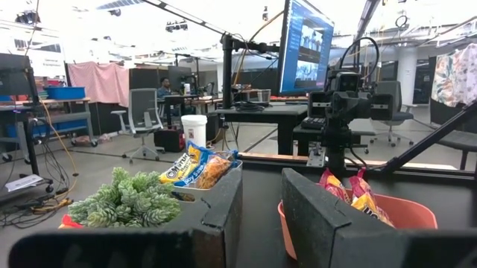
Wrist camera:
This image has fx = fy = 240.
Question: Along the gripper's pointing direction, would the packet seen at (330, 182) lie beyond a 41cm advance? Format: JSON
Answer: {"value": false}

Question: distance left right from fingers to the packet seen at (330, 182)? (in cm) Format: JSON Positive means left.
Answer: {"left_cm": -13.4}

